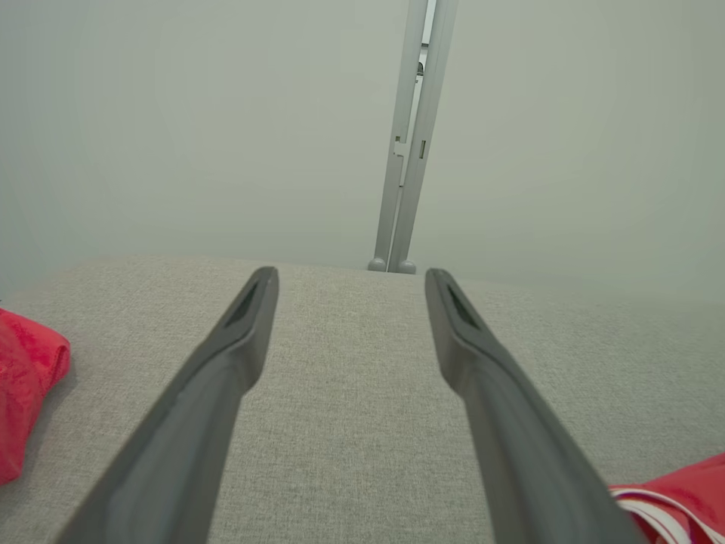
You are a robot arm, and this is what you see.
Less than 70 centimeters between the lens and the spot at (x=341, y=334)? Reply YES or NO.
Answer: YES
Less than 50 centimeters between the lens and the spot at (x=609, y=20)? Reply YES or NO.
Answer: NO
Less than 100 centimeters between the lens and the spot at (x=535, y=66)? Reply YES or NO.
Answer: YES
